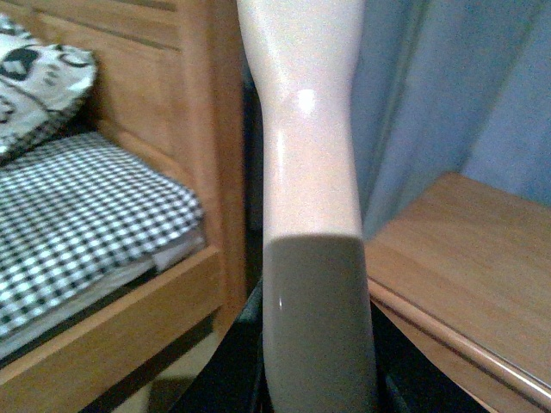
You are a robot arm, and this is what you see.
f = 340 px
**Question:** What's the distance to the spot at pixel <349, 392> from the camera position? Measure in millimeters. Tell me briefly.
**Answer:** The depth is 64mm.

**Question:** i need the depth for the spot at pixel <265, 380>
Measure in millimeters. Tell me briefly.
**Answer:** It's 70mm away.

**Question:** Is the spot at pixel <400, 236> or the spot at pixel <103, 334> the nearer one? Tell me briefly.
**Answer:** The spot at pixel <103, 334> is nearer.

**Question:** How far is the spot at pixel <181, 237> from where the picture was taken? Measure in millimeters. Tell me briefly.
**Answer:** About 491mm.

